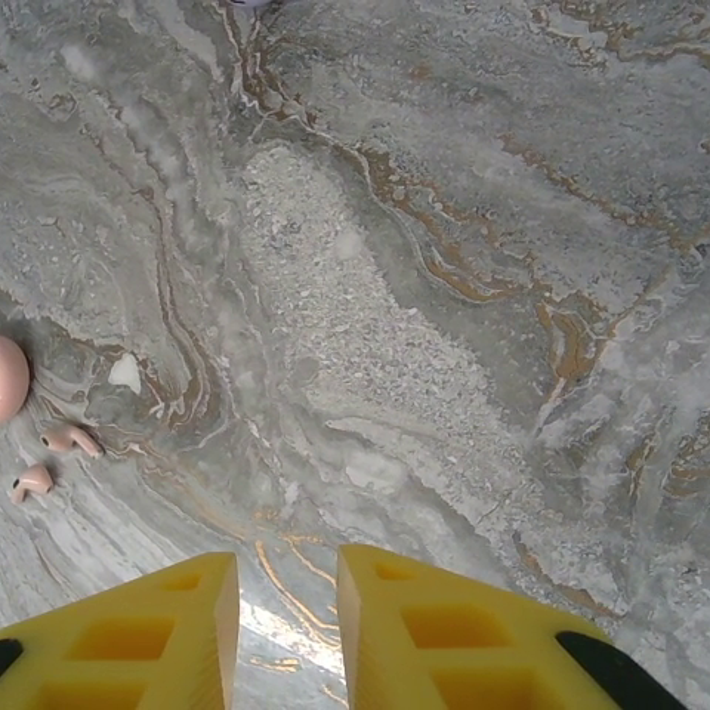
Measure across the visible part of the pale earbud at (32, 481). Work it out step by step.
Real size ≈ 2.0 cm
Endpoints: (12, 489), (49, 475)
Apparent size = sqrt((49 - 12)^2 + (489 - 475)^2) = 40 px
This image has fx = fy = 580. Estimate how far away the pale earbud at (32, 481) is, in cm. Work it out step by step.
Distance = focal length * real size / apparent size = 580 * 2.0 / 40 = 29.0 cm
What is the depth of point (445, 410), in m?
0.217
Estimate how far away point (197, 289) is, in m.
0.272
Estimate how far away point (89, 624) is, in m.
0.069
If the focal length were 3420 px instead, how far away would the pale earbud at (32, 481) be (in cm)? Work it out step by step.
Distance = focal length * real size / apparent size = 3420 * 2.0 / 40 = 171.0 cm
